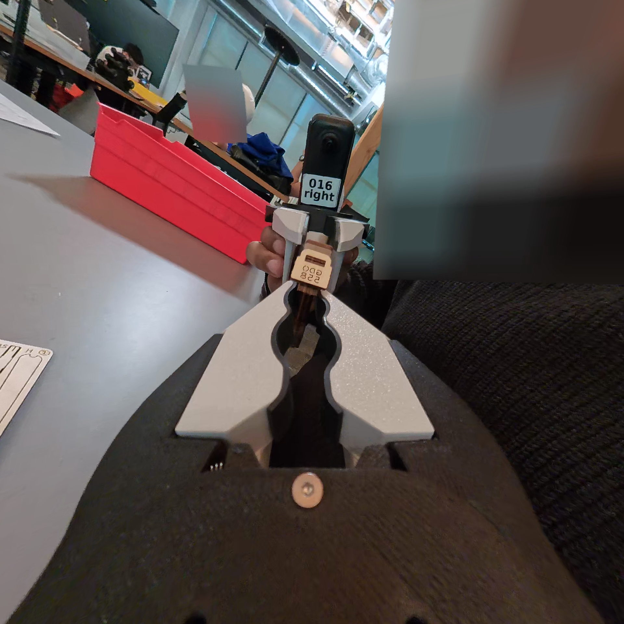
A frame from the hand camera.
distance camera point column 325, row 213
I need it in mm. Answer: I'd estimate 243 mm.
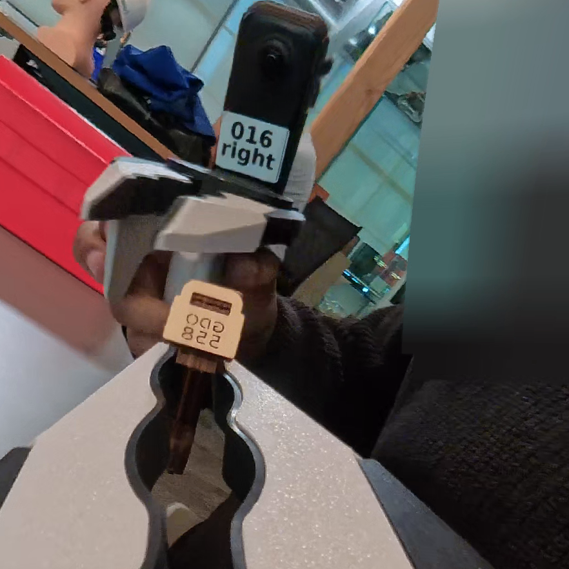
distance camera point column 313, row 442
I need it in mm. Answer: I'd estimate 96 mm.
